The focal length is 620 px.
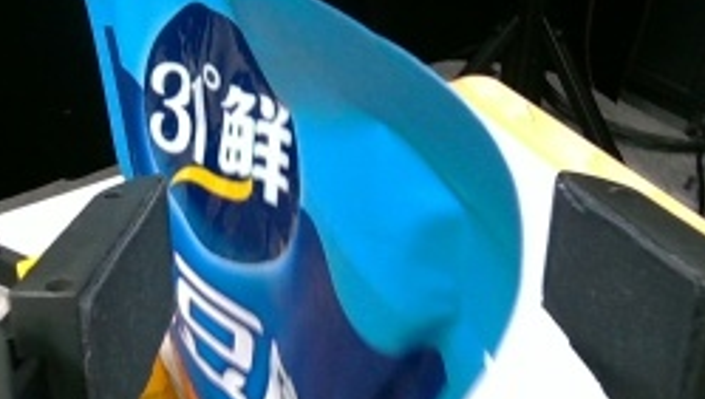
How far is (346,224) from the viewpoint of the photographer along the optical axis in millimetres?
114

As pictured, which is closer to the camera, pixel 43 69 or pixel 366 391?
pixel 366 391

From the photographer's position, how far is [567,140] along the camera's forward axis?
0.50m

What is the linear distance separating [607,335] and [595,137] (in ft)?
4.63

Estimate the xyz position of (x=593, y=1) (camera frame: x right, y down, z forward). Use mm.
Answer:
(522, -434, 1361)

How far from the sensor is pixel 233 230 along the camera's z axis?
5.86 inches

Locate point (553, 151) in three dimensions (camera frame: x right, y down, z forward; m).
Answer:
(0.155, -0.038, 0.488)

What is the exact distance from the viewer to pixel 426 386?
0.10 meters

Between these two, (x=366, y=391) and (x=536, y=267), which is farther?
(x=536, y=267)

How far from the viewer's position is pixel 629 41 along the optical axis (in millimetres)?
1453

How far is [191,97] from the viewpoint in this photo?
14.6cm

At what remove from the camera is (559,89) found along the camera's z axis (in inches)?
60.73

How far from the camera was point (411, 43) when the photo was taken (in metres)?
1.44

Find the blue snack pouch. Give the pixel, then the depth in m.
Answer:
[304,256], 0.129 m

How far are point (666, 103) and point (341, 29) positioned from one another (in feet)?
5.54

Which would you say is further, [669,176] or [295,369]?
[669,176]

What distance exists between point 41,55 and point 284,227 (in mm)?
1139

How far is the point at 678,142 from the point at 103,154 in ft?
4.39
